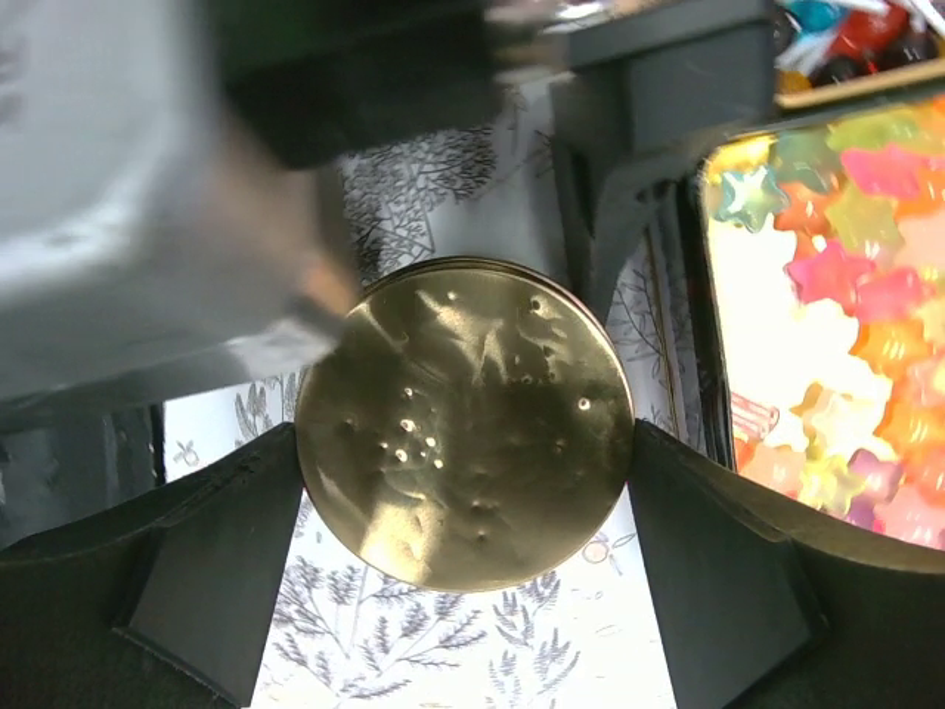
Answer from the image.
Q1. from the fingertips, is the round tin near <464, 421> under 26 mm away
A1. Yes.

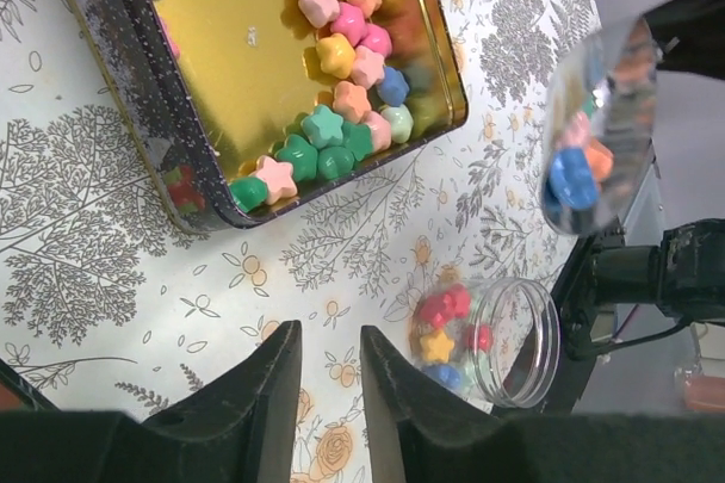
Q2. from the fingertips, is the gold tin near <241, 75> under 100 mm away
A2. No.

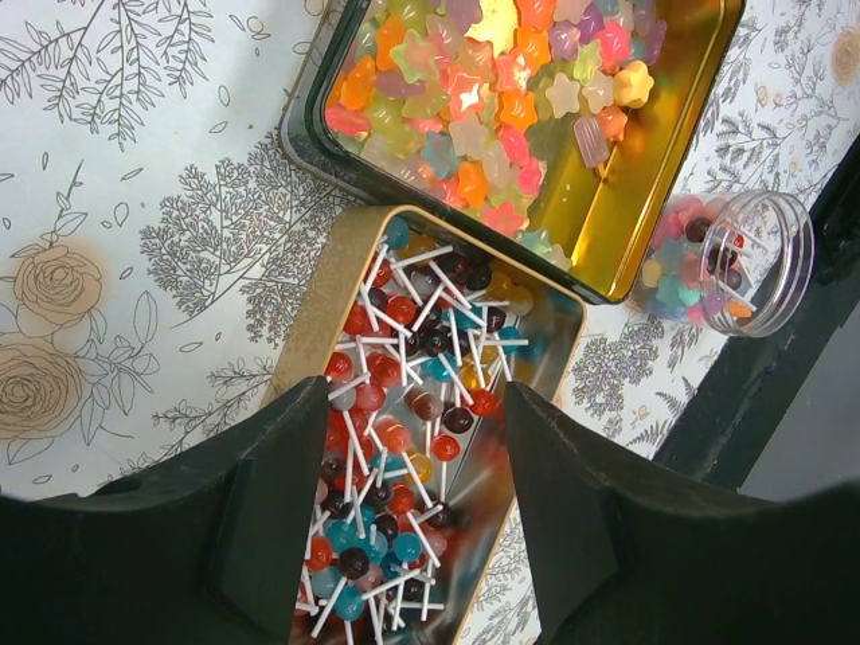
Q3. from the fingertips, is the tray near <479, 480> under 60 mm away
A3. No.

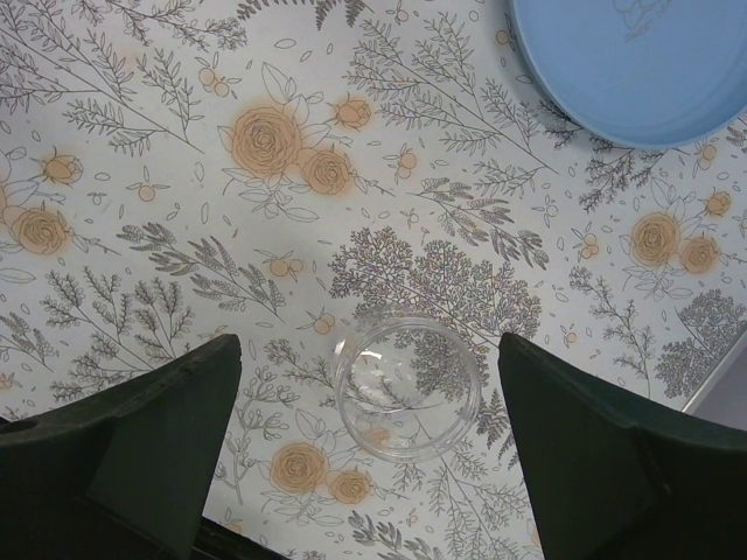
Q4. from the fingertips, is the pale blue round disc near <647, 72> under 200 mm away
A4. No.

